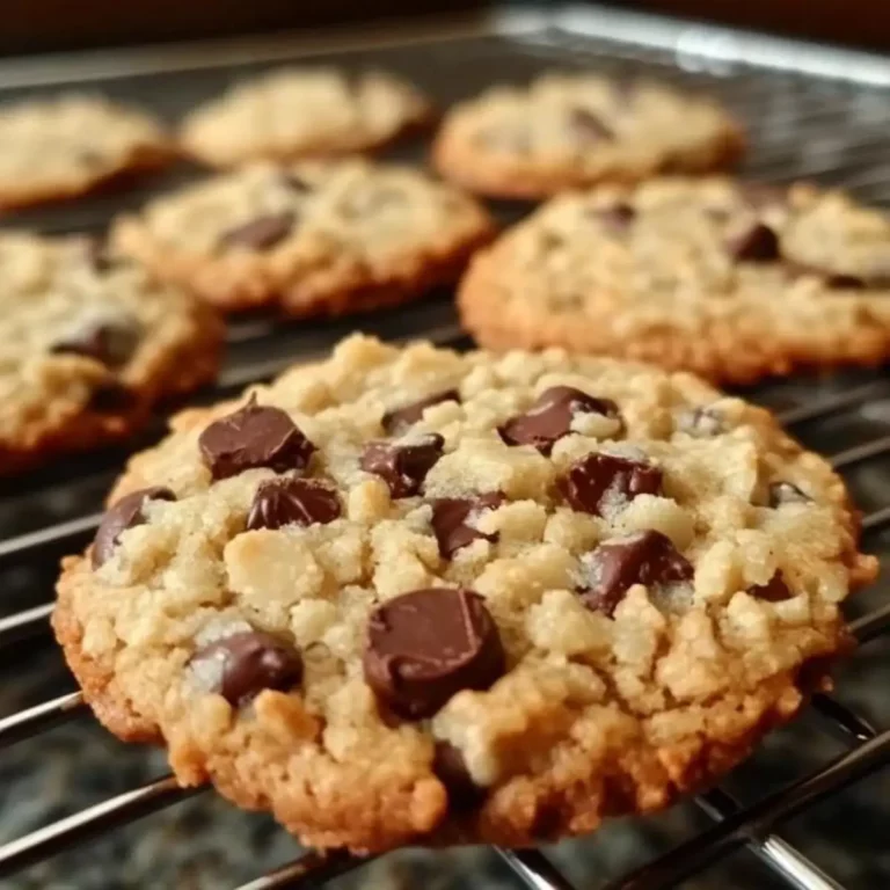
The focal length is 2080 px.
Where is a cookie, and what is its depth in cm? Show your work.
Pixel: (459, 592)
Opposite edges: (53, 621), (870, 563)
Size in pixels = √((870 − 53)² + (621 − 563)²) = 819 px
True size ≈ 7.6 cm
Distance = focal length × true size ÷ size in pixels = 2080 × 7.6 ÷ 819 = 19.3 cm
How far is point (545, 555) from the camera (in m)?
0.20
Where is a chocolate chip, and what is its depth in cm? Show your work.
Pixel: (430, 650)
Opposite edges: (365, 679), (493, 621)
Size in pixels = √((493 − 365)² + (679 − 621)²) = 141 px
True size ≈ 1.2 cm
Distance = focal length × true size ÷ size in pixels = 2080 × 1.2 ÷ 141 = 17.7 cm
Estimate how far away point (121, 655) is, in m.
0.19
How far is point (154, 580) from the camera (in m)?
0.20
